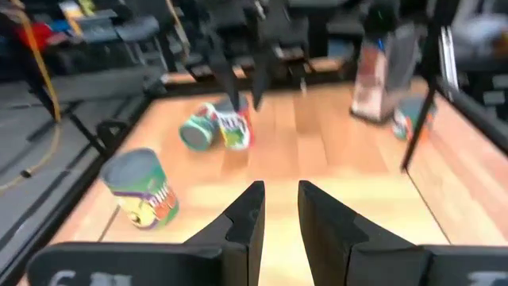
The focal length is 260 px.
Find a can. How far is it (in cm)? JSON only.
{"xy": [132, 175], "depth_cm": 29.1}
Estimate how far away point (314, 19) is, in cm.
91.8
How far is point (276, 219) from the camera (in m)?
0.32
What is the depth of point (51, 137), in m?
2.38
